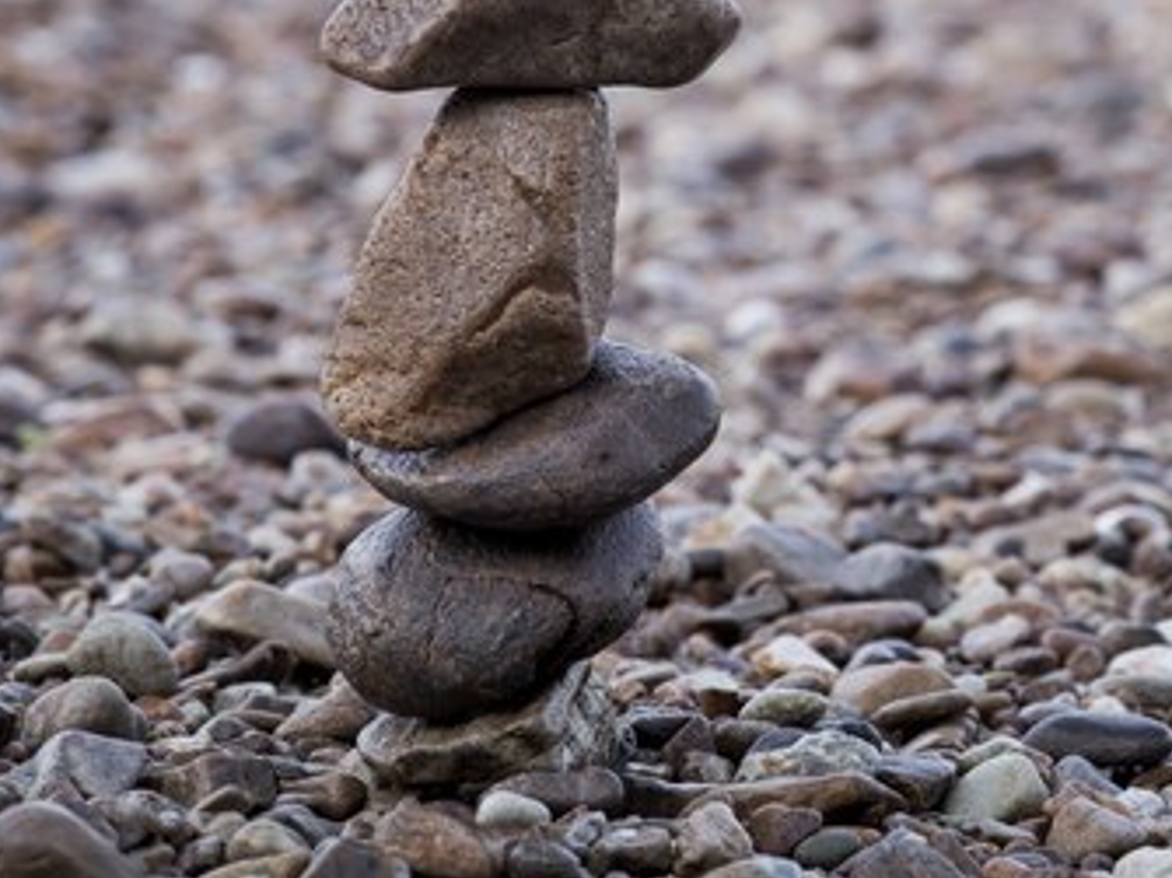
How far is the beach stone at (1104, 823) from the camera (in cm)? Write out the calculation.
Endpoints: (1049, 819), (1151, 839)
True size: about 13.7 cm
Size in pixels = sqrt((1151 - 1049)^2 + (839 - 819)^2) = 104 px
Focal length: about 2830 px
Distance = focal length * true size / size in pixels = 2830 * 13.7 / 104 = 372.8 cm
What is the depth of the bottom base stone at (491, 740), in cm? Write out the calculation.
Endpoints: (363, 766), (615, 704)
True size: about 34.8 cm
Size in pixels = sqrt((615 - 363)^2 + (766 - 704)^2) = 260 px
Distance = focal length * true size / size in pixels = 2830 * 34.8 / 260 = 378.8 cm
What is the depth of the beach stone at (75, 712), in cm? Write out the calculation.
Endpoints: (20, 728), (142, 719)
True size: about 17.0 cm
Size in pixels = sqrt((142 - 20)^2 + (728 - 719)^2) = 122 px
Distance = focal length * true size / size in pixels = 2830 * 17.0 / 122 = 394.3 cm
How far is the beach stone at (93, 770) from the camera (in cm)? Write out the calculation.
Endpoints: (30, 761), (143, 774)
True size: about 15.1 cm
Size in pixels = sqrt((143 - 30)^2 + (774 - 761)^2) = 114 px
Distance = focal length * true size / size in pixels = 2830 * 15.1 / 114 = 374.9 cm
